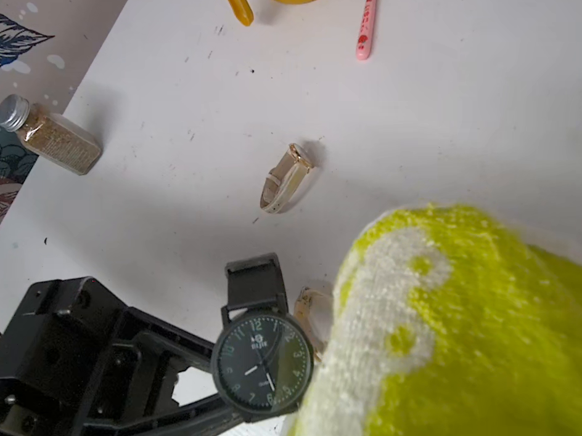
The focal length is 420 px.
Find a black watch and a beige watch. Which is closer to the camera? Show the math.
Black watch: at (262, 366), depth ≈ 16.2 cm
Beige watch: at (284, 178), depth ≈ 45.4 cm
Comparison: 16.2 < 45.4
Closer: black watch
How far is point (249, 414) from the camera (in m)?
0.17
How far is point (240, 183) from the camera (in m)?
0.48
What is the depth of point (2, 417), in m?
0.16
